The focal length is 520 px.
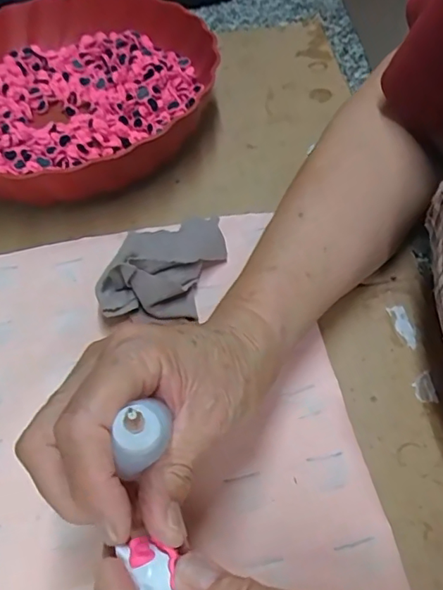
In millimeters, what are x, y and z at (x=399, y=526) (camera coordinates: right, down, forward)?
(87, 113, 237)

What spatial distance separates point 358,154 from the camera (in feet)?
1.036

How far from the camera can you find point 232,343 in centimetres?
23.0

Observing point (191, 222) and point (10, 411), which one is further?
point (191, 222)

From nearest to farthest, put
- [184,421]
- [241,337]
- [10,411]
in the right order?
[184,421] → [241,337] → [10,411]

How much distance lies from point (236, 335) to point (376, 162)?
14.3 cm

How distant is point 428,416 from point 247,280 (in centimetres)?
12.4

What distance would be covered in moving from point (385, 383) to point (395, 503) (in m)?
0.069

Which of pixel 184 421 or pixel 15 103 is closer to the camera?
pixel 184 421

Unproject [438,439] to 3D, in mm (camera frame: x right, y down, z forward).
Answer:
(116, 78, 265)

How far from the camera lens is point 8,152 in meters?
0.426

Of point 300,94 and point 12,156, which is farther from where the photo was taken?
point 300,94

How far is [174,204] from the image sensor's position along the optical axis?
15.65 inches

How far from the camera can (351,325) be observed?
31.6 centimetres

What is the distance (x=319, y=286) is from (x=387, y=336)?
0.208 feet

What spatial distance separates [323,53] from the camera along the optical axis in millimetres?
520

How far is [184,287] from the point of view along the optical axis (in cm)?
32.5

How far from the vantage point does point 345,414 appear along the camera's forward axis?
276 millimetres

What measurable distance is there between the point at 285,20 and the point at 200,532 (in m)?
0.525

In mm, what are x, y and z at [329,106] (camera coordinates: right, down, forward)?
(95, -159, 468)

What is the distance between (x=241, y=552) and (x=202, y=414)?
82 millimetres

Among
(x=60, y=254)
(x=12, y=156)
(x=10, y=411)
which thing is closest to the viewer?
(x=10, y=411)

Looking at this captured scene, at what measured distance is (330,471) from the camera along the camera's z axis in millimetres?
256
